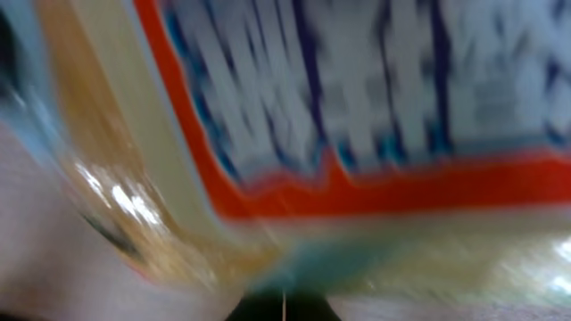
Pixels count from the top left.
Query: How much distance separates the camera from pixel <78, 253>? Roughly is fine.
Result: 6 inches.
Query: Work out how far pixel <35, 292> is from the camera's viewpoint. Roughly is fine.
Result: 8 inches.
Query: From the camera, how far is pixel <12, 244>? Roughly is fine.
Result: 7 inches.
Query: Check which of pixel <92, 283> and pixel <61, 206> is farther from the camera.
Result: Pixel <92, 283>.
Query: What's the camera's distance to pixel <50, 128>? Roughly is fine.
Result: 4 inches.
